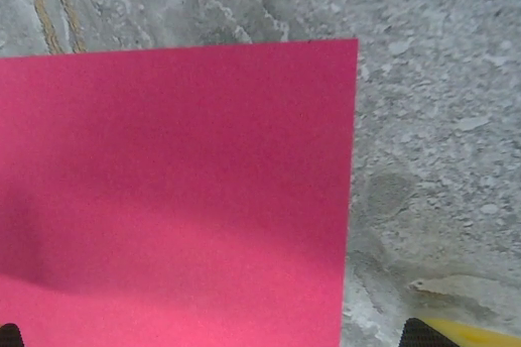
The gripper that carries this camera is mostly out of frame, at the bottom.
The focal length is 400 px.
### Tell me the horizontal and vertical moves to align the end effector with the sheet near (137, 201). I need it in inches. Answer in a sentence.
Move the gripper 0.7 inches to the left and 1.1 inches up.

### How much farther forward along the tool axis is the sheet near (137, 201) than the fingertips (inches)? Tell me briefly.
Roughly 0.7 inches ahead of the tips.

